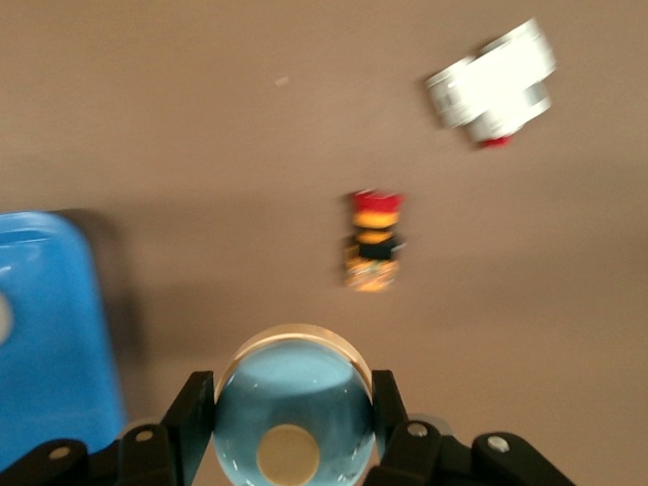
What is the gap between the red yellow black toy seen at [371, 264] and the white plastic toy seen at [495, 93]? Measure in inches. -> 2.8 inches
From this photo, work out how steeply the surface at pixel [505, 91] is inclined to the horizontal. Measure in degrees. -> 1 deg
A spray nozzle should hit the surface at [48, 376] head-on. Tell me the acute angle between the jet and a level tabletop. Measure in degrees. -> 89 deg
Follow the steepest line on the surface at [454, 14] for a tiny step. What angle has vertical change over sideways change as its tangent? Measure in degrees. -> 0 deg
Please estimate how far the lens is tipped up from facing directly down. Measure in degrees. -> 12 deg
